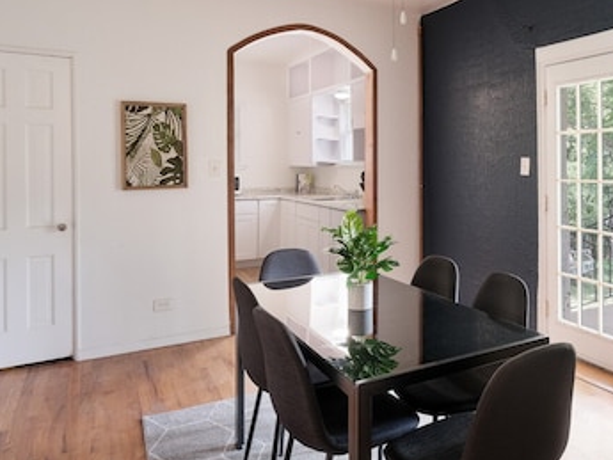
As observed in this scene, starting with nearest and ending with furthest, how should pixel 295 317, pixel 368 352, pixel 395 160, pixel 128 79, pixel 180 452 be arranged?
pixel 368 352, pixel 295 317, pixel 180 452, pixel 128 79, pixel 395 160

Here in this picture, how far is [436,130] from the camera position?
15.5 feet

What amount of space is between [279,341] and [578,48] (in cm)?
272

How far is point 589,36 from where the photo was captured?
3106 mm

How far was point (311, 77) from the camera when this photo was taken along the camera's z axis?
6.70m

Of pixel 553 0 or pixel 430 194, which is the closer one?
pixel 553 0

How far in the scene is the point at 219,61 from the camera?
4214 millimetres

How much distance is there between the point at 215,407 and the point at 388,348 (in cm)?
167

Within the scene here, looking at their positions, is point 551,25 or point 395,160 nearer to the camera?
point 551,25

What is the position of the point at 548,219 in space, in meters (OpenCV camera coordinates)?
(1.64, -0.07, 3.56)

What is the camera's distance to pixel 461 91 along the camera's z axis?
4.36m

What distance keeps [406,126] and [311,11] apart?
1.27 m

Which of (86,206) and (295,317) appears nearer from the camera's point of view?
(295,317)

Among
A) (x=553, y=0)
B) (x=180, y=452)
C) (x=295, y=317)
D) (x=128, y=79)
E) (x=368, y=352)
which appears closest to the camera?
(x=368, y=352)

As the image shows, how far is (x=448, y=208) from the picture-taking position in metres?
4.62

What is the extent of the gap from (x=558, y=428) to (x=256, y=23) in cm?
367

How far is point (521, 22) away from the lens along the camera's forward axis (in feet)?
12.0

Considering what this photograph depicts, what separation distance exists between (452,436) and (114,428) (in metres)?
1.94

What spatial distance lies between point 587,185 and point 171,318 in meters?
3.03

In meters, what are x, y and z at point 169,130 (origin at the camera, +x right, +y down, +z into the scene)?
(-0.94, -0.72, 4.13)

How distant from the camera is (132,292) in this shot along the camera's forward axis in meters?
4.19

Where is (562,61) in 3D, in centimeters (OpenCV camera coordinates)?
(167, -110, 333)

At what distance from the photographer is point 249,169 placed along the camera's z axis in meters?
7.67
